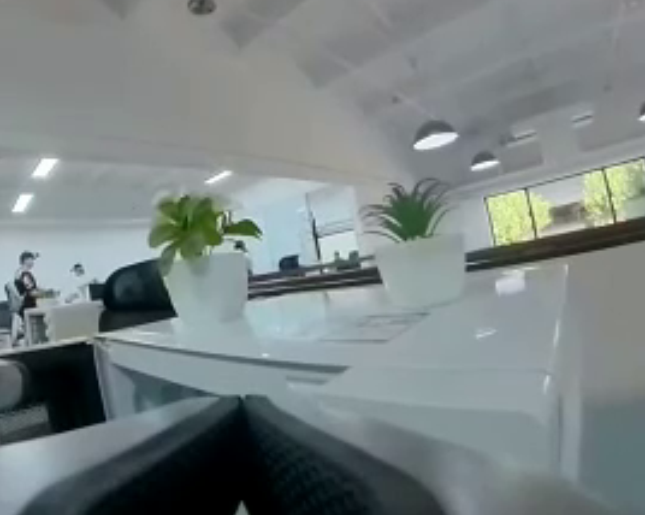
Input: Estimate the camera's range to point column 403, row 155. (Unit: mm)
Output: 5747mm.
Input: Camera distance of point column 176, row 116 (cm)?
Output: 307.5cm.
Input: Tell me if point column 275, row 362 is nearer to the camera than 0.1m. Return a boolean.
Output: False
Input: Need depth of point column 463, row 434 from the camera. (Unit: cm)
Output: 12.4cm.
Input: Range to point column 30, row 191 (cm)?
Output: 386.1cm.
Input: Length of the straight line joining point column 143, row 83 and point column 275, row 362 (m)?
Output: 3.427m.
